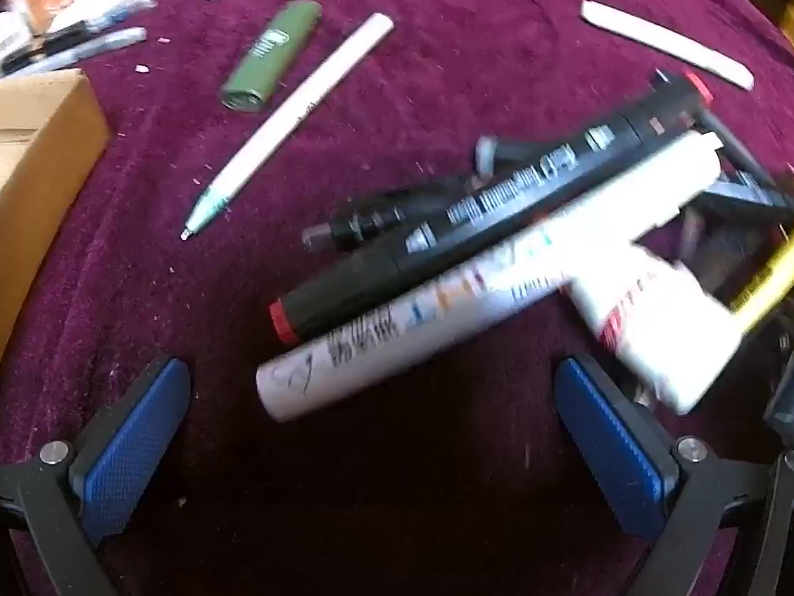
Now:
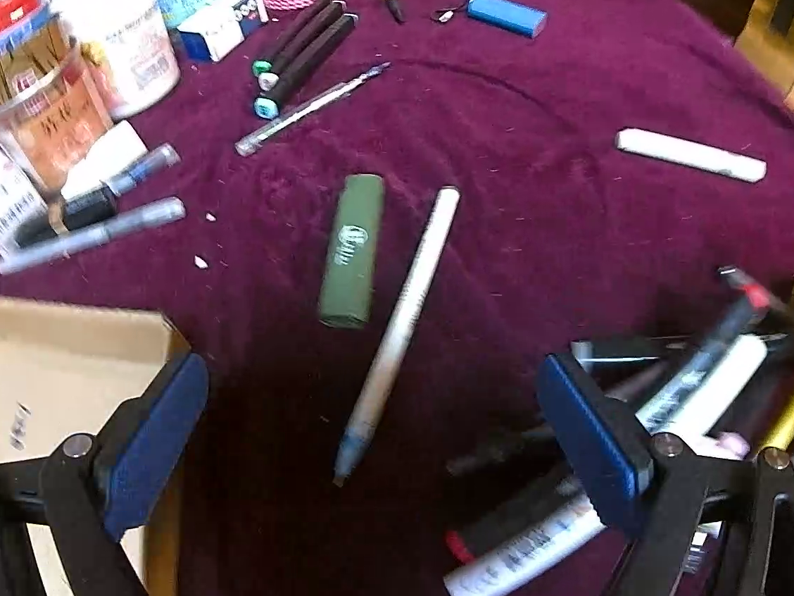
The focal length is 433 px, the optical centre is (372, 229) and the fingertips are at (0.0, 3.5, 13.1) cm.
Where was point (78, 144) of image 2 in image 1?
out of view
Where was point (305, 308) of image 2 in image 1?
[216, 96]
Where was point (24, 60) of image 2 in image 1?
out of view
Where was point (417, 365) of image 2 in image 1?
[306, 145]
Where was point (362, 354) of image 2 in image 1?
[251, 130]
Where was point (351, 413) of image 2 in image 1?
[221, 177]
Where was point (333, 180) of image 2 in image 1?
[280, 13]
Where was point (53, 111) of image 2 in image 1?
out of view
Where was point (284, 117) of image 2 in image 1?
out of view
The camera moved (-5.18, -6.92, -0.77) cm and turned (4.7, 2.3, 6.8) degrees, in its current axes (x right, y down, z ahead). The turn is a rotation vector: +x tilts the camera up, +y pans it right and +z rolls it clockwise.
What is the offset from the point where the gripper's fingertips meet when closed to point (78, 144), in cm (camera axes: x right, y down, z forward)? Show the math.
Match in image 1: out of view, so can't triangulate
Estimated depth ~ 22.7 cm
Right of the camera ~ -18.9 cm
Down from the camera ~ -5.4 cm
From the fingertips = (right, down, depth) - fingertips = (-18.9, -5.4, 22.7) - (0.0, 3.5, 13.1) = (-18.9, -8.9, 9.6) cm
Between the fingers? no
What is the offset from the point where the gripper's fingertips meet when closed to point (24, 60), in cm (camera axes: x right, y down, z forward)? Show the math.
Match in image 1: out of view, so can't triangulate
Estimated depth ~ 17.3 cm
Right of the camera ~ -19.9 cm
Down from the camera ~ -9.6 cm
From the fingertips = (right, down, depth) - fingertips = (-19.9, -9.6, 17.3) - (0.0, 3.5, 13.1) = (-19.9, -13.1, 4.2) cm
Between the fingers? no
